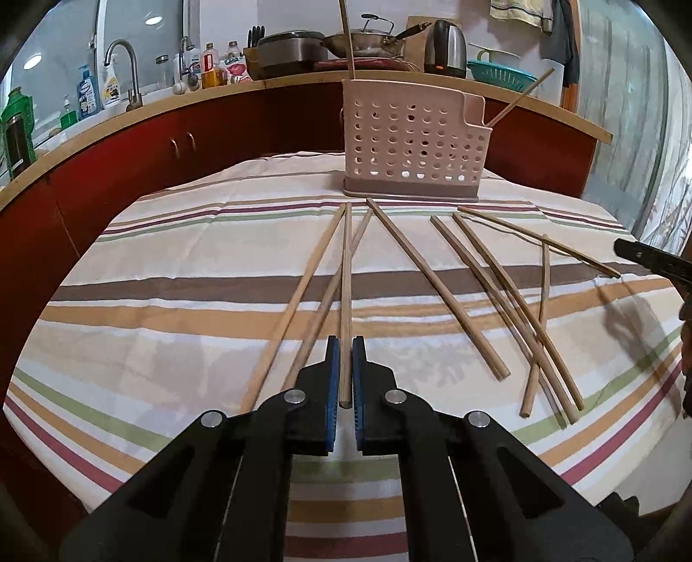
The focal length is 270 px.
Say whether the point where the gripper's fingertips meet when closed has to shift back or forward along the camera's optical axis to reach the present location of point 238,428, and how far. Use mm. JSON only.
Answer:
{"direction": "back", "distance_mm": 70}

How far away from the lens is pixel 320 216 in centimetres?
28.4

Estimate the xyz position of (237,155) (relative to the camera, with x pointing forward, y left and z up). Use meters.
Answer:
(0.793, 0.378, 0.427)

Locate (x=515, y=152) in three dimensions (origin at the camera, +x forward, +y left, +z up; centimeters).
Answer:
(56.1, -46.2, 34.7)

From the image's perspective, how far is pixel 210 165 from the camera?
709 mm

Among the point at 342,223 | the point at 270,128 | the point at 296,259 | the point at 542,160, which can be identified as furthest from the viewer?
the point at 270,128

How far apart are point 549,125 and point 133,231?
3.015 feet

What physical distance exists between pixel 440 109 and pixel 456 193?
0.115 meters

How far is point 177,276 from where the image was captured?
21.3 cm

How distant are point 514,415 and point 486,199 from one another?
0.995 feet

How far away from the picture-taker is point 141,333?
0.162 meters

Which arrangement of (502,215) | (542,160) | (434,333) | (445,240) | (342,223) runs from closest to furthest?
(434,333)
(445,240)
(342,223)
(502,215)
(542,160)

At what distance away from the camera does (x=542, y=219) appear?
294mm

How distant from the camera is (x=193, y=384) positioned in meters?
0.137

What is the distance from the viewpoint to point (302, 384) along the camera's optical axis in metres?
0.080

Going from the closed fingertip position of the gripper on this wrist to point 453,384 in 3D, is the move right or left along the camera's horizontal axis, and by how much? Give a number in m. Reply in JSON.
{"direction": "right", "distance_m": 0.064}

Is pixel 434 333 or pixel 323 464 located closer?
pixel 323 464

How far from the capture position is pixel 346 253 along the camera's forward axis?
230 millimetres

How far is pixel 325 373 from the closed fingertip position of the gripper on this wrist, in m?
0.046

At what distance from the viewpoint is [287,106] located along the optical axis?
785 millimetres

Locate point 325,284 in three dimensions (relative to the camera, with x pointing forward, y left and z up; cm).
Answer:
(20.5, 1.7, -0.4)

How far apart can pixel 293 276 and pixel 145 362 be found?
0.137m

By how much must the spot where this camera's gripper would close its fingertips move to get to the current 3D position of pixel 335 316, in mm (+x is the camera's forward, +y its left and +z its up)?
(51, 7, 9)

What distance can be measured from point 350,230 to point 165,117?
668 mm

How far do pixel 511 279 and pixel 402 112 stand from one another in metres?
0.207

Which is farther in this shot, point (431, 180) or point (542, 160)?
point (542, 160)

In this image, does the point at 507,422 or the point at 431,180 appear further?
the point at 431,180
